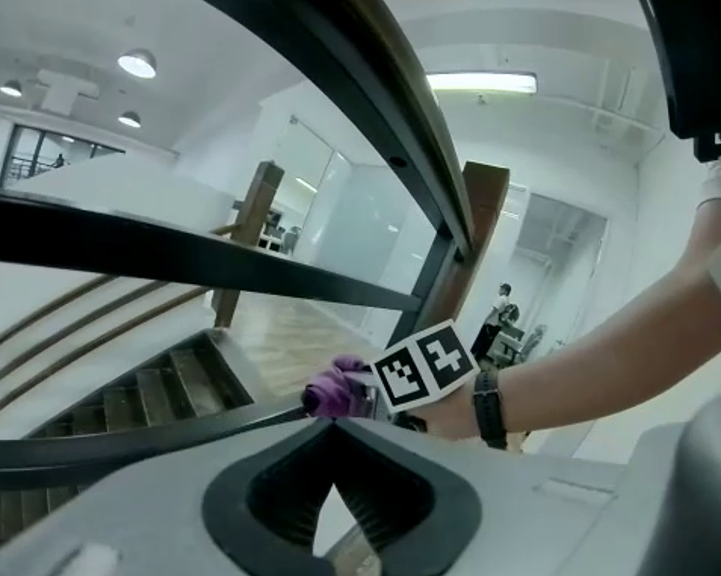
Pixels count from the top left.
Question: I'm trying to figure out if the point at column 241, row 179 or the point at column 194, row 291 is closer to the camera. Which?
a: the point at column 241, row 179 b: the point at column 194, row 291
Answer: b

Question: I'm trying to figure out if the point at column 171, row 207 or the point at column 502, row 244 is closer to the camera. Which?
a: the point at column 502, row 244 b: the point at column 171, row 207
Answer: b

Question: I'm trying to figure out if the point at column 167, row 331 or the point at column 342, row 183 is closer to the camera. Which?
a: the point at column 342, row 183 b: the point at column 167, row 331
Answer: b

Question: the depth at the point at column 401, row 256?
a: 11.6m b: 7.3m c: 2.9m d: 4.6m
Answer: c

Question: How distant is the point at column 401, row 256 from the point at column 167, row 331?
a: 1.3m b: 2.6m
Answer: b

